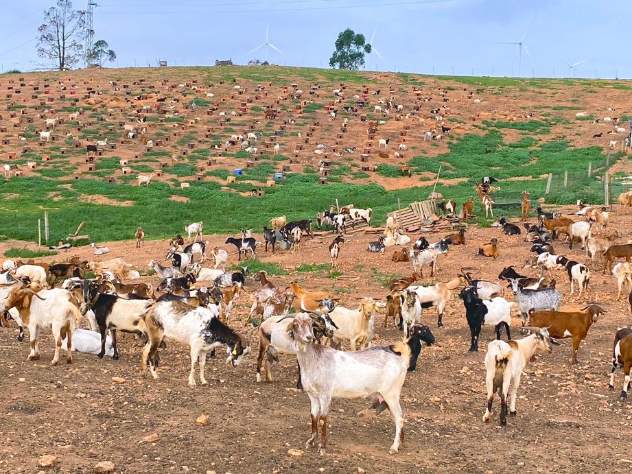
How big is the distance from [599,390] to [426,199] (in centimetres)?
2690

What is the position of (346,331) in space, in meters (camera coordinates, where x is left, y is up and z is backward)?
(-0.58, -1.79, -13.14)

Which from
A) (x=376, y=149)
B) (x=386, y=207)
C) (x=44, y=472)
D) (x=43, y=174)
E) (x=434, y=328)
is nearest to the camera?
(x=44, y=472)

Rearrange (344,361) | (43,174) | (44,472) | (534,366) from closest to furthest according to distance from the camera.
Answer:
(44,472) < (344,361) < (534,366) < (43,174)

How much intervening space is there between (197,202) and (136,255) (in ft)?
49.4

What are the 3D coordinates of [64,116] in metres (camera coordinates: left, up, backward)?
(23.03, 11.07, -63.29)

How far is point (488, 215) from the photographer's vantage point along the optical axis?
107 feet

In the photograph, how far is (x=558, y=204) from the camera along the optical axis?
3398cm

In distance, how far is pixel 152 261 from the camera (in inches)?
947

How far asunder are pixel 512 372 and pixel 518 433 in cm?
91

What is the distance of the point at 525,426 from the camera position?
1000 centimetres

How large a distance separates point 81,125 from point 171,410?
182ft

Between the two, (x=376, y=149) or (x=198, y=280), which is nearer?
(x=198, y=280)

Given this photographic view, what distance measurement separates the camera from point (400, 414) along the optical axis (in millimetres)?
9113

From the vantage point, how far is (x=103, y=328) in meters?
12.7

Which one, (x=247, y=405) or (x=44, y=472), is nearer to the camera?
(x=44, y=472)

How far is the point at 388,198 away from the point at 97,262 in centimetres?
2105

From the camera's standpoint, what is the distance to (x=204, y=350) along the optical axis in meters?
11.8

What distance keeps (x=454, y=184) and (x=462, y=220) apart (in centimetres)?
1573

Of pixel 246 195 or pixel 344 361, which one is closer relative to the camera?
pixel 344 361

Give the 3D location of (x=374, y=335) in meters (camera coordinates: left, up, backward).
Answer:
(-1.27, -2.15, -15.16)

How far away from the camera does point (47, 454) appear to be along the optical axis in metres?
8.34

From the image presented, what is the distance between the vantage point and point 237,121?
212ft
